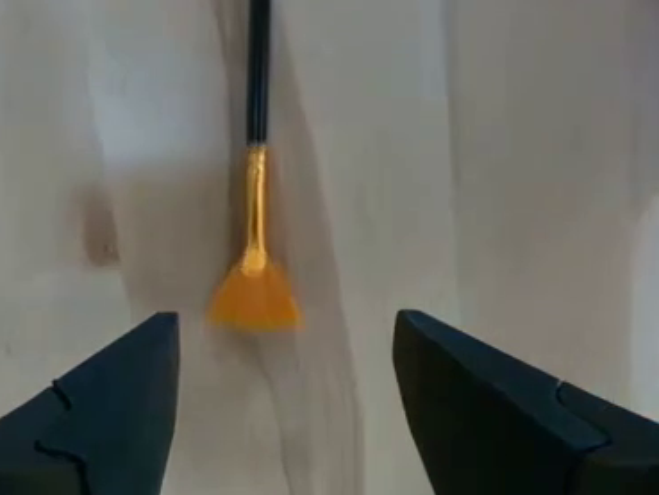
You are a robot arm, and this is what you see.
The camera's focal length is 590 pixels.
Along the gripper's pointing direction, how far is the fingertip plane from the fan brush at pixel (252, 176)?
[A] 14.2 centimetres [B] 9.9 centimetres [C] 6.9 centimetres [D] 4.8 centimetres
[D] 4.8 centimetres
